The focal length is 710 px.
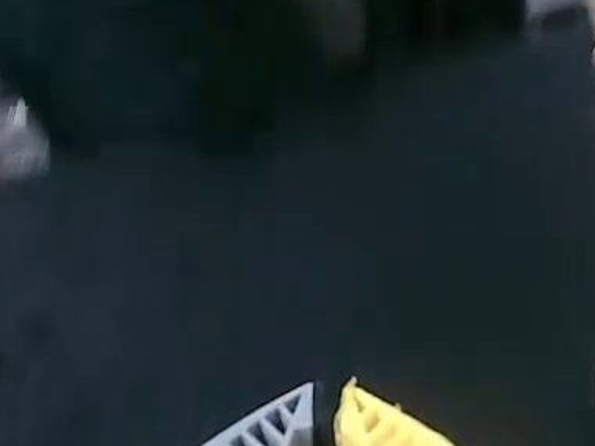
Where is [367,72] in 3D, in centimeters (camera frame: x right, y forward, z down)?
(4.9, 50.4, -10.5)

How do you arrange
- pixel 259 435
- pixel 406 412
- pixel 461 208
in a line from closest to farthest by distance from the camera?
pixel 259 435, pixel 406 412, pixel 461 208

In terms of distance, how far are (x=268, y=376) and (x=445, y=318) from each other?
89mm

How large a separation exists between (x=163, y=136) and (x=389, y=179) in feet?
0.594

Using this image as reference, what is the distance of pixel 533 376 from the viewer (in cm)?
29.3

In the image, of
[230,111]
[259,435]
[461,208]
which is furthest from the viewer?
[230,111]

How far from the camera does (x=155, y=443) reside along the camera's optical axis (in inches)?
12.94

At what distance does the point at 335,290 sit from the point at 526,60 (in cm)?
21.5

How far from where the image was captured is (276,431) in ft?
0.365

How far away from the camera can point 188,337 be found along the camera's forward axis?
372 millimetres

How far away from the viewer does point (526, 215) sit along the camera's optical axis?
36.3 cm

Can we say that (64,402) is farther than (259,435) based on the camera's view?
Yes

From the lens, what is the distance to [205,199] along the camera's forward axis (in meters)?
0.452

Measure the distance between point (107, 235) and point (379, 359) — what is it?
0.210 metres

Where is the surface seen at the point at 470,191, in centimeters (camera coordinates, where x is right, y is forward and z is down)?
(9.5, 38.8, -1.7)

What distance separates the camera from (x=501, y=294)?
330 mm

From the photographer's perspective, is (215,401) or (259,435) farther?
(215,401)

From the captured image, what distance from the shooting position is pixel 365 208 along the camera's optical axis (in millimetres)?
404

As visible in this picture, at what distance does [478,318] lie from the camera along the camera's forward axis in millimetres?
325

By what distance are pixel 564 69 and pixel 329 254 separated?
0.649ft

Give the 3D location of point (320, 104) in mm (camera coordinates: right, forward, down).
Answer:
(16, 493, -81)

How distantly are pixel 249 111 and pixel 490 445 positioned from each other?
1.008ft

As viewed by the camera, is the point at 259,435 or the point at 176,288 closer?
the point at 259,435
